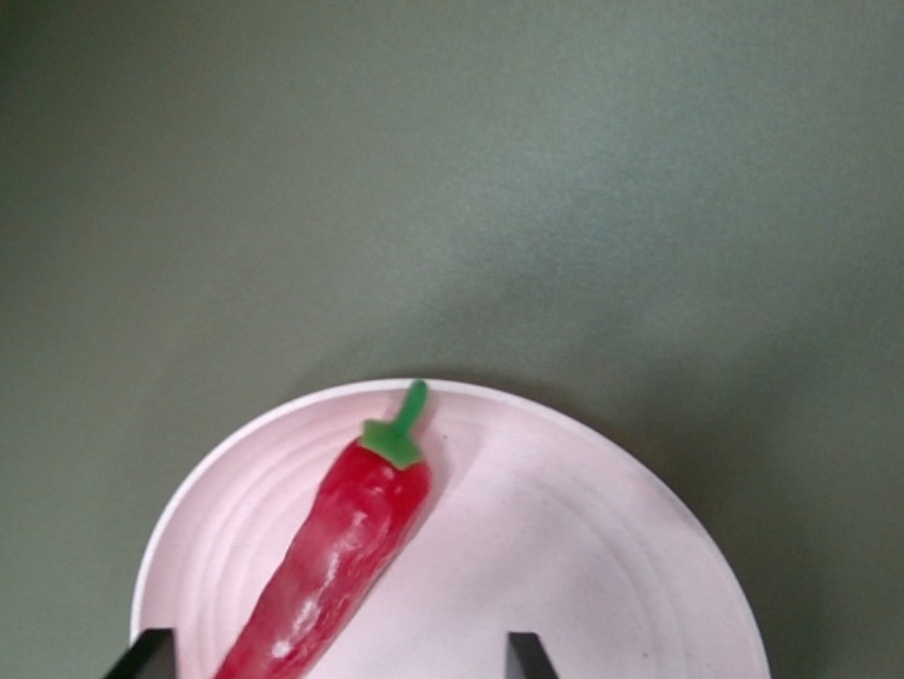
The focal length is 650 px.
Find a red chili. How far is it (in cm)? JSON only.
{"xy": [376, 484], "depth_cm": 18.1}
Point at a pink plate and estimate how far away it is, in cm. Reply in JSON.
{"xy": [551, 534], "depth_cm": 20.1}
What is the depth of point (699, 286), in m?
0.187
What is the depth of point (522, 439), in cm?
19.2
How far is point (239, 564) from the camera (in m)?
0.227
